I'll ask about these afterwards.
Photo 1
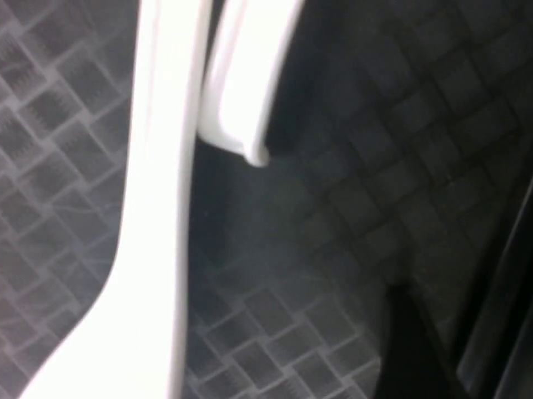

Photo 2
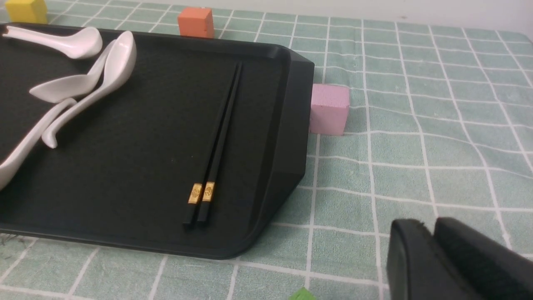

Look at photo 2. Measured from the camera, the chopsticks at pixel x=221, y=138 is 36.7 cm away.
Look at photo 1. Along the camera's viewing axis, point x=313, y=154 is 10.3 cm out.
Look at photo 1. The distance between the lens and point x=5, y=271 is 11.1 cm.
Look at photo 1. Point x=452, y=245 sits 10.6 cm from the camera.
